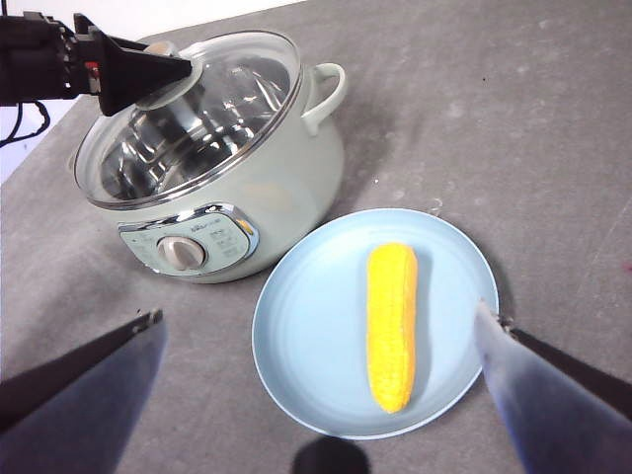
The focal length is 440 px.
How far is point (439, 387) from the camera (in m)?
0.319
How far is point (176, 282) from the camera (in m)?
0.485
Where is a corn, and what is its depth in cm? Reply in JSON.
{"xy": [392, 327], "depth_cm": 32.2}
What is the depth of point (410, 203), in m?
0.439
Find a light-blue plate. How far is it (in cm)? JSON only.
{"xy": [307, 337], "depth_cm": 38.2}
